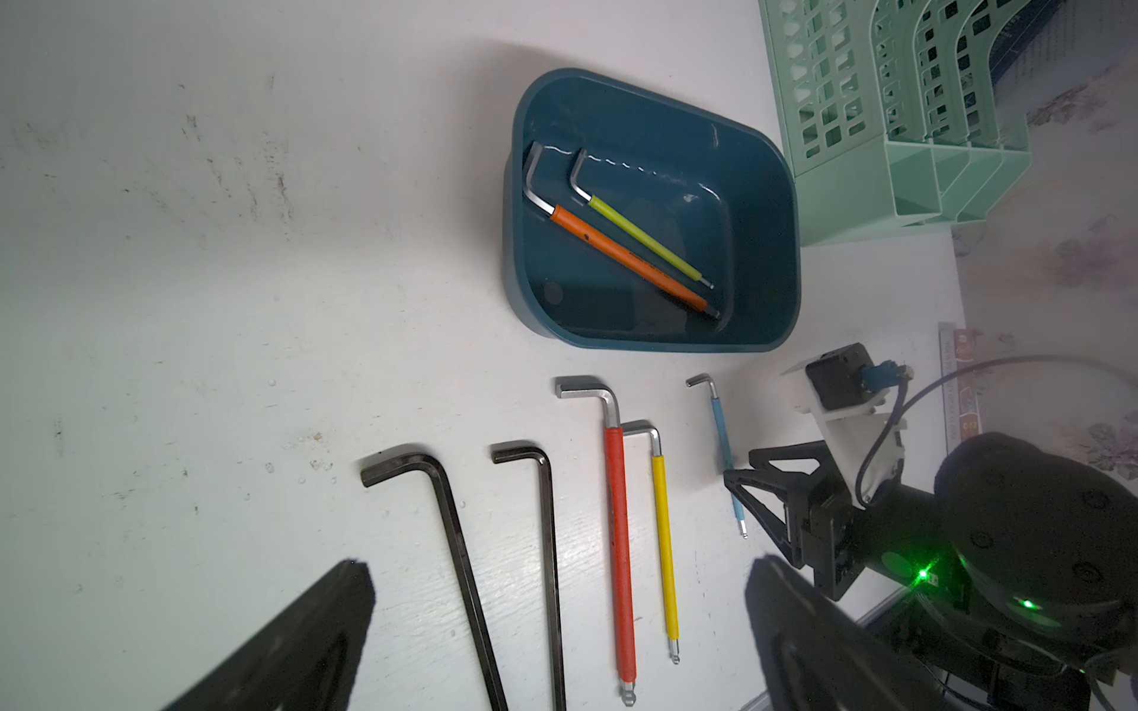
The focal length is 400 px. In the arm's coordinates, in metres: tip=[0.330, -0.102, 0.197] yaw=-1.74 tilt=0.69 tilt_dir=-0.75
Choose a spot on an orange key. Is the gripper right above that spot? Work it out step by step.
Orange key: pixel (622, 253)
Where the gripper would land: (445, 457)
Error right in the image ≈ 0.132 m
Error up in the image ≈ 0.144 m
Image right, in the arm's axes = (cos(yaw), sin(yaw)) = (cos(-1.74), sin(-1.74)) = (-0.168, -0.986)
Image up, in the arm's axes = (-sin(yaw), cos(yaw)) = (0.986, -0.168)
Move = error right × image right + error up × image up = 0.132 × (-0.168, -0.986) + 0.144 × (0.986, -0.168) = (0.120, -0.154) m
Goal = tip + move = (0.330, -0.102) + (0.120, -0.154) = (0.450, -0.256) m
Distance to move = √(0.120² + (-0.154)²) = 0.195 m
Lined up (within 0.02 m)? 0.195 ≥ 0.02, so no
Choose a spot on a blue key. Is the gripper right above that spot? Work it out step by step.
Blue key: pixel (722, 431)
Where the gripper would land: (445, 457)
Error right in the image ≈ 0.244 m
Error up in the image ≈ 0.006 m
Image right, in the arm's axes = (cos(yaw), sin(yaw)) = (cos(-1.74), sin(-1.74)) = (-0.168, -0.986)
Image up, in the arm's axes = (-sin(yaw), cos(yaw)) = (0.986, -0.168)
Move = error right × image right + error up × image up = 0.244 × (-0.168, -0.986) + 0.006 × (0.986, -0.168) = (-0.035, -0.242) m
Goal = tip + move = (0.330, -0.102) + (-0.035, -0.242) = (0.295, -0.344) m
Distance to move = √((-0.035)² + (-0.242)²) = 0.245 m
Lined up (within 0.02 m)? 0.245 ≥ 0.02, so no
